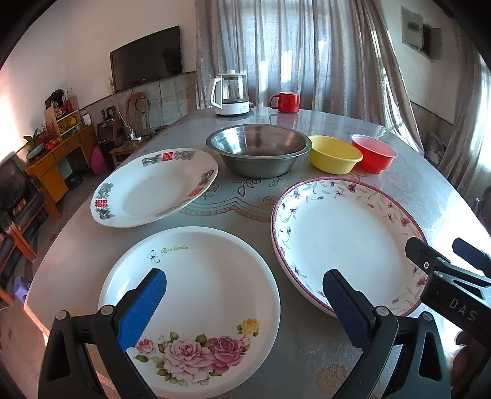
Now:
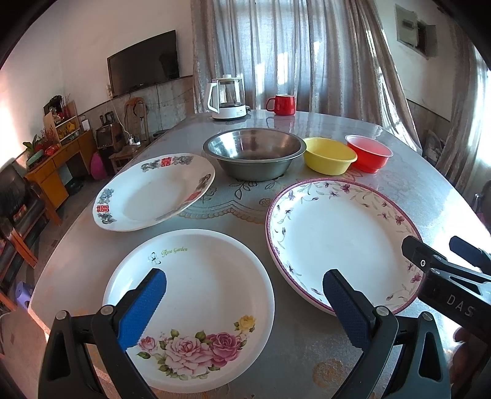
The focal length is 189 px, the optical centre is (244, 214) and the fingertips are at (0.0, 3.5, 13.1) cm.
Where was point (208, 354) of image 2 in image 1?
[209, 358]
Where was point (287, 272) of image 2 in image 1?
[293, 274]
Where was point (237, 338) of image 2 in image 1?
[239, 342]
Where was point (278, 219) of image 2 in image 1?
[283, 218]
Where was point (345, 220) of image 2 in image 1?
[350, 220]
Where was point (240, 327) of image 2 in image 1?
[243, 330]
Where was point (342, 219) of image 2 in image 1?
[348, 219]
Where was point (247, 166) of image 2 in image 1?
[251, 162]
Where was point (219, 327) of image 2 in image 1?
[220, 331]
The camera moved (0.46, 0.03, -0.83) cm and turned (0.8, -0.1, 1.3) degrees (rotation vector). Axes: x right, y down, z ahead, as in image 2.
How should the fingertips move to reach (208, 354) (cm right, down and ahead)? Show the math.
Same point in image 1: (209, 358)
Lens distortion: too large to triangulate
Depth ~ 11.4 cm
Right of the camera ~ -2.8 cm
Down from the camera ~ 10.7 cm
Offset = (right, down, depth) - fingertips = (-2.8, 10.7, 11.4) - (0.0, 3.5, 13.1) = (-2.8, 7.2, -1.7) cm
Is that point where the fingertips would close? no
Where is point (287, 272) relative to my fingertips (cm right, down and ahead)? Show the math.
Same point in image 1: (293, 274)
Lens distortion: small
With the camera's turn undone = (293, 274) rotated by (-0.8, 0.1, -1.3) degrees = (295, 276)
Shift in x = 295 - 287 = 8 px, too small to triangulate
Depth ~ 14.5 cm
Right of the camera ~ 3.5 cm
Down from the camera ~ 4.7 cm
Offset = (right, down, depth) - fingertips = (3.5, 4.7, 14.5) - (0.0, 3.5, 13.1) = (3.5, 1.2, 1.4) cm
Is that point where the fingertips would close? maybe
